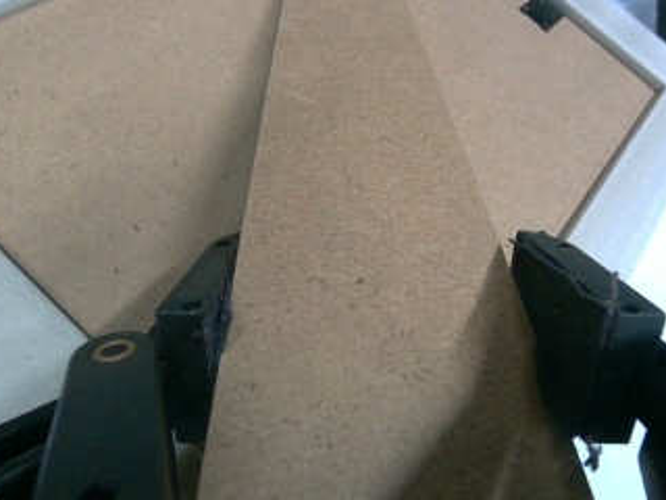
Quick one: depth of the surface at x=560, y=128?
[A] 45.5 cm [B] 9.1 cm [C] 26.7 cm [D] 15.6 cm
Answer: [D]
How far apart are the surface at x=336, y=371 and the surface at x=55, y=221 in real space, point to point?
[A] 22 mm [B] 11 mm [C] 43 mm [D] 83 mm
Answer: [D]
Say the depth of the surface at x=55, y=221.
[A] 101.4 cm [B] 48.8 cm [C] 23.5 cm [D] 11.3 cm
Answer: [D]
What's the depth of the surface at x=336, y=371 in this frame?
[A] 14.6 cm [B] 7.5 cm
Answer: [B]
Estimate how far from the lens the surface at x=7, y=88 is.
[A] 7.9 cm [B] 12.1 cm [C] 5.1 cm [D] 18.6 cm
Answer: [B]
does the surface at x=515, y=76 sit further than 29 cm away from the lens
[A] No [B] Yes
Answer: [A]
